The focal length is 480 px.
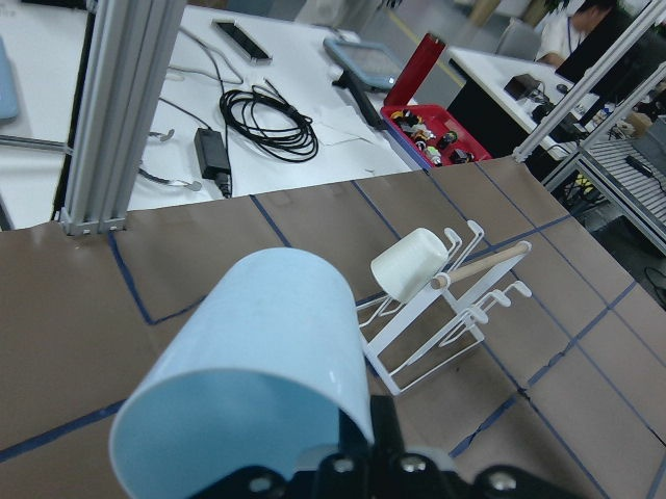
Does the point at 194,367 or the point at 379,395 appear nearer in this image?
the point at 194,367

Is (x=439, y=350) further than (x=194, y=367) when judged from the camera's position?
Yes

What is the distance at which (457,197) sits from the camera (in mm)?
1208

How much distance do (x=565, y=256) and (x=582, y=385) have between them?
0.472 meters

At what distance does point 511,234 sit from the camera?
1.201 metres

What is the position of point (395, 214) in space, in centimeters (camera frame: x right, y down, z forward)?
(12.5, -7.7, 100.3)

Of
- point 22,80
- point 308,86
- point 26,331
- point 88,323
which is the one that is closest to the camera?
point 26,331

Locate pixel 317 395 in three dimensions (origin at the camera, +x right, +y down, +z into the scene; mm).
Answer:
(-7, 58, 194)

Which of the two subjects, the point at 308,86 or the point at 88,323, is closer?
the point at 88,323

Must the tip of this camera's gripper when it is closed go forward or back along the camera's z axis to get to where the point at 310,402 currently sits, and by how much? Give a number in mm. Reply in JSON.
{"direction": "forward", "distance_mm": 32}

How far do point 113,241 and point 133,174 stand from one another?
107mm

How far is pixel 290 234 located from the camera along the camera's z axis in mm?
794

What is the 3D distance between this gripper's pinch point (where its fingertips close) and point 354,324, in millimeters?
34

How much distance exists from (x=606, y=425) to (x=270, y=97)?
104.1 centimetres

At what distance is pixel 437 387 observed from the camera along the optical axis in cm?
69.8

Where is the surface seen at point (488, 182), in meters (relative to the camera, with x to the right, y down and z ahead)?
(0.436, -0.197, 1.377)

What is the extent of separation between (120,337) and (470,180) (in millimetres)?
1044

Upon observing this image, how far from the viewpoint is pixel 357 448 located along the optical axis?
123 millimetres

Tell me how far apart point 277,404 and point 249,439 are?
1.7 centimetres

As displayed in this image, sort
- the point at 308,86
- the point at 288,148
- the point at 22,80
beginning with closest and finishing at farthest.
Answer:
the point at 22,80 → the point at 288,148 → the point at 308,86

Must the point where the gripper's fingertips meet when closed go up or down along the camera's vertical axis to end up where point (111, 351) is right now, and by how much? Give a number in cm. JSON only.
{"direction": "down", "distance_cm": 4.9}

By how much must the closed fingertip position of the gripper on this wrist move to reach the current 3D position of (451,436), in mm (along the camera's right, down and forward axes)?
(142, 190, 486)

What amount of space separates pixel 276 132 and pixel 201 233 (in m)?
0.526

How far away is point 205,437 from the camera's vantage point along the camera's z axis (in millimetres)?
165

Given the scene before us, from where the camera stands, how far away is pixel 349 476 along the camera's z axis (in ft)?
0.357

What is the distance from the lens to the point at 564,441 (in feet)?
2.443

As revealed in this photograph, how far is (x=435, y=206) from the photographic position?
1.118 metres
